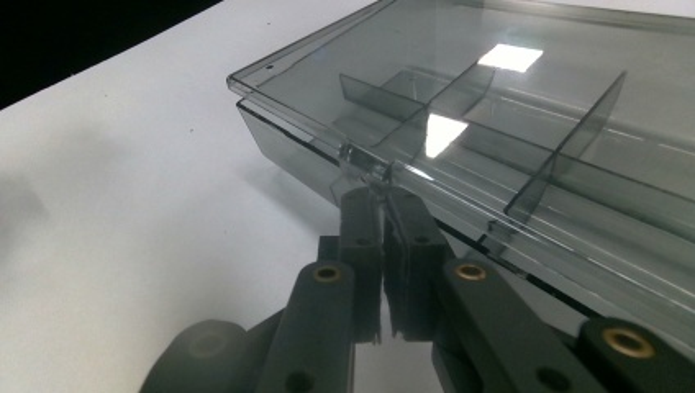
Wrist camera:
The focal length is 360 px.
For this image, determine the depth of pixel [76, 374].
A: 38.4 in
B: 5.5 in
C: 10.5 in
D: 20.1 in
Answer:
B
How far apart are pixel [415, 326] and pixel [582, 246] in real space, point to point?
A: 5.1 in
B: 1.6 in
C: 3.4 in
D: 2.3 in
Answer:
C
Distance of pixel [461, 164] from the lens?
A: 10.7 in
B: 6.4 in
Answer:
B
